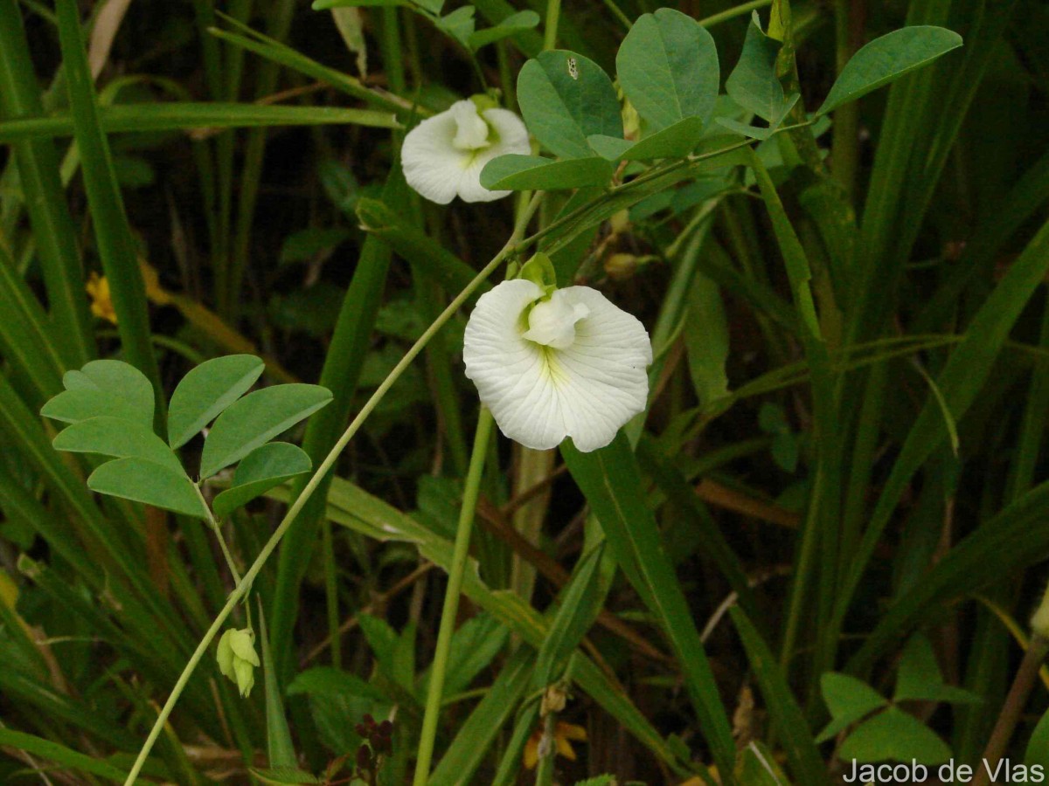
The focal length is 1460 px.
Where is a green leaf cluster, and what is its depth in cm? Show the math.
Position in the image: (193, 408)
Edges: (40, 412), (323, 405)
Apparent size = sqrt((323 - 40)^2 + (412 - 405)^2) = 283 px
True size ≈ 6.3 cm
Depth = focal length * true size / apparent size = 1460 * 6.3 / 283 = 32.5 cm
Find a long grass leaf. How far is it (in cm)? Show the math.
Position in the image: (332, 418)
Edges: (278, 674), (395, 171)
Apparent size = sqrt((395 - 278)^2 + (674 - 171)^2) = 516 px
True size ≈ 14.2 cm
Depth = focal length * true size / apparent size = 1460 * 14.2 / 516 = 40.2 cm
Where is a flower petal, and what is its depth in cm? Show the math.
Position in the image: (557, 374)
Edges: (465, 341), (647, 395)
Apparent size = sqrt((647 - 465)^2 + (395 - 341)^2) = 190 px
True size ≈ 4.1 cm
Depth = focal length * true size / apparent size = 1460 * 4.1 / 190 = 31.5 cm
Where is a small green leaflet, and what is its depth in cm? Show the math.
Position in the image: (888, 62)
Edges: (816, 110), (953, 31)
Apparent size = sqrt((953 - 816)^2 + (110 - 31)^2) = 158 px
True size ≈ 3.4 cm
Depth = focal length * true size / apparent size = 1460 * 3.4 / 158 = 31.4 cm
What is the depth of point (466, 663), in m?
0.445
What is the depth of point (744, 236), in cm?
50.4
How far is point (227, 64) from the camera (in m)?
0.576
